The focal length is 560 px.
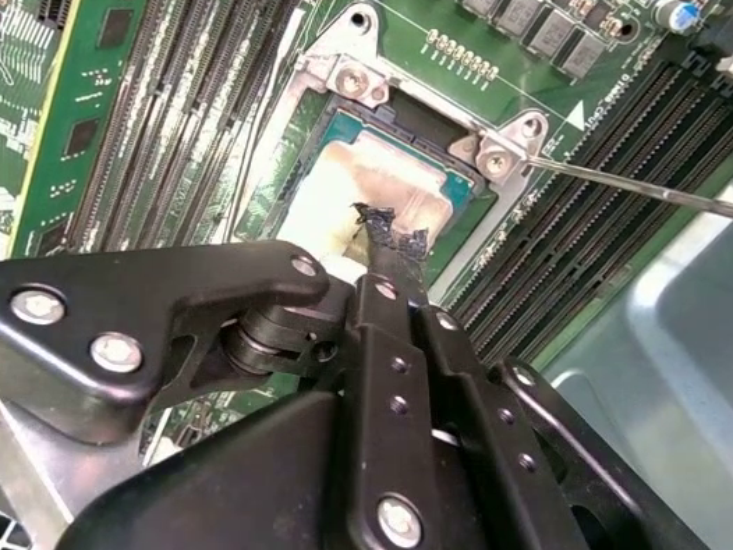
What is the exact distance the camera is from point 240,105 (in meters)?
0.152

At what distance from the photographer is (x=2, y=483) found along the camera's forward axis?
0.215 ft

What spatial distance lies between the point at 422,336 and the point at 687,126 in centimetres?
10.2

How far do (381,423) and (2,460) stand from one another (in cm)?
4.8

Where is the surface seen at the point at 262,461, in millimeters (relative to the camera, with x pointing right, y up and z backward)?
(-13, -23, -68)

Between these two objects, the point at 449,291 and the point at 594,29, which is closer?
the point at 594,29

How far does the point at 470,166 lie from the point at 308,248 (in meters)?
0.053

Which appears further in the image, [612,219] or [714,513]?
[612,219]

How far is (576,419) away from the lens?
11.4 centimetres

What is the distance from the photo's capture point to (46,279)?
0.072 metres

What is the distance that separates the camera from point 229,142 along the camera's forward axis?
15.7 centimetres

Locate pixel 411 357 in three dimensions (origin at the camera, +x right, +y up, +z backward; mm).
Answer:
(8, -14, -97)

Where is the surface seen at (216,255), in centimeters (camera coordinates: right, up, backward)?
(-2.7, 0.4, -10.0)

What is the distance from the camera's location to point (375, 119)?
154 millimetres

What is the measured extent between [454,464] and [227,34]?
118mm

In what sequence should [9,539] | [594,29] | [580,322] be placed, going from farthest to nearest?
[9,539]
[580,322]
[594,29]

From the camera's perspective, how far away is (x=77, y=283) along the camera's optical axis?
0.244 ft

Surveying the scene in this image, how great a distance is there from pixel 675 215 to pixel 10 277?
0.178m

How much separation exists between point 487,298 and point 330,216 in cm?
6.2

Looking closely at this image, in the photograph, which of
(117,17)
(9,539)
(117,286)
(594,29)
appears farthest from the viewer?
(9,539)

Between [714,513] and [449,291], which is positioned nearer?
[714,513]

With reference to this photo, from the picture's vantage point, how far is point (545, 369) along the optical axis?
0.206 meters

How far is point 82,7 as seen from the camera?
112 mm
